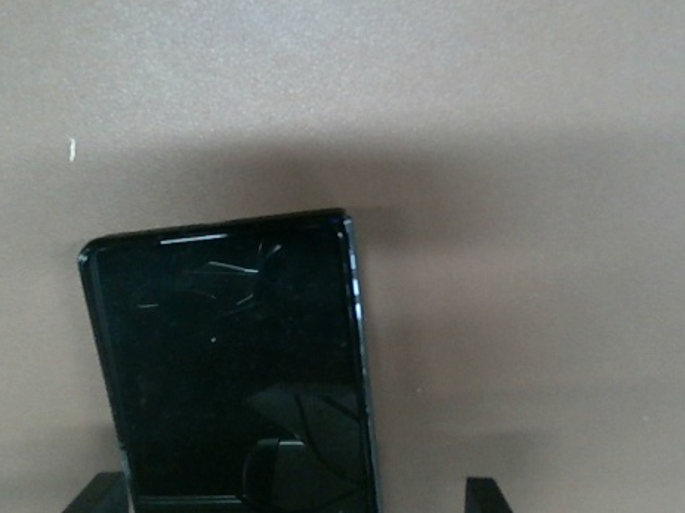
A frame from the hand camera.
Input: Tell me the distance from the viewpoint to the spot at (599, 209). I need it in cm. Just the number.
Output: 15.4
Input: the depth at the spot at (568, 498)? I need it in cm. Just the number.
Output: 17.3
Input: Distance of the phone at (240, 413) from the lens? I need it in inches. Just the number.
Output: 5.9
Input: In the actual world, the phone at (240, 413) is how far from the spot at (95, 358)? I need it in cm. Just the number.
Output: 4.6
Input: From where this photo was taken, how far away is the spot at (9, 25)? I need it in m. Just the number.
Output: 0.142
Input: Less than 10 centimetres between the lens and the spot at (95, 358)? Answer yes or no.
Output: no
